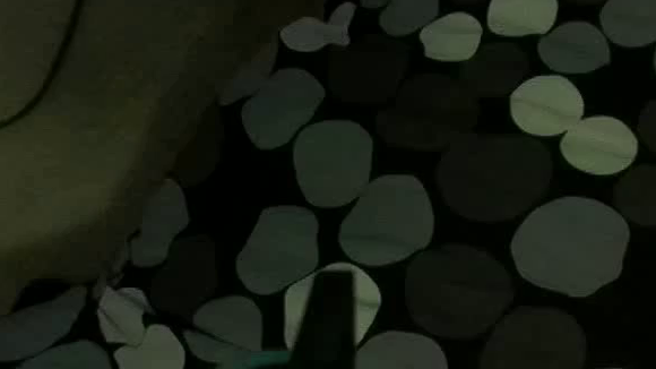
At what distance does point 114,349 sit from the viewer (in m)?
0.775

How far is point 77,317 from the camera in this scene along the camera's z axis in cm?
83.2

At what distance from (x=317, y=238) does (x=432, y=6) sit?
0.702 ft

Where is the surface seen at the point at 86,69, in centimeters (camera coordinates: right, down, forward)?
(-36.1, -17.3, 131.7)

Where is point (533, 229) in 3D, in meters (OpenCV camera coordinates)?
(0.156, 0.034, 0.616)

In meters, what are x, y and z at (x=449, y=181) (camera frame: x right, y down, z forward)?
(0.095, -0.002, 0.635)

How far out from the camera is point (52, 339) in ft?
2.695

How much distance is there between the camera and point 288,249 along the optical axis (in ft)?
2.252

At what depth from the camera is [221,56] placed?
1.316 meters

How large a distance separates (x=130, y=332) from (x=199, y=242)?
0.344ft

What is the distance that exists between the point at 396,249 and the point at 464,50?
0.169m

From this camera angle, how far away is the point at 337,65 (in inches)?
28.46

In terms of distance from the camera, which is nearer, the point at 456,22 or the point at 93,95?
the point at 456,22

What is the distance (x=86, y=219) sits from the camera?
1364mm

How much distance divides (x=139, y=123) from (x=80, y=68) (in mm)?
117

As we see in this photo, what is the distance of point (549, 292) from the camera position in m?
0.620

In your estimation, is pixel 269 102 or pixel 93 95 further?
pixel 93 95

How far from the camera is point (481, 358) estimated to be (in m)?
0.629

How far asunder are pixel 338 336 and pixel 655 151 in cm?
53.0

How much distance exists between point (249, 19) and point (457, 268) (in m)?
0.781

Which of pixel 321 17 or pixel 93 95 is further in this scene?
pixel 93 95
